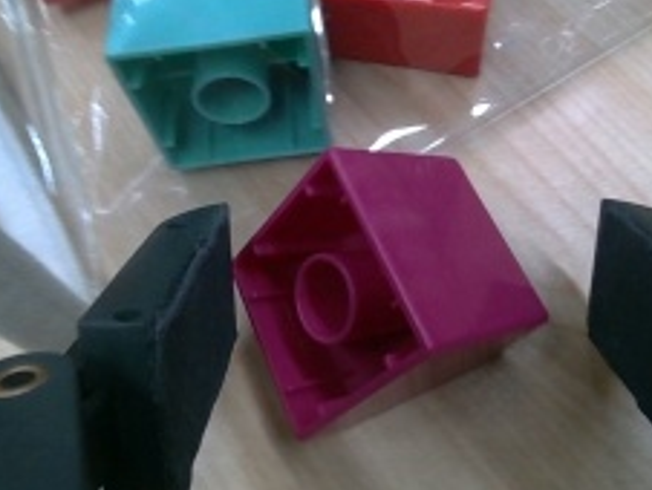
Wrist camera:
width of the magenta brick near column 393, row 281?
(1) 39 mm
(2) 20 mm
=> 1
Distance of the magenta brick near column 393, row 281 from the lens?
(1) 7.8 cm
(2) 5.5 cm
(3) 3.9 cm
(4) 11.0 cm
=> 1
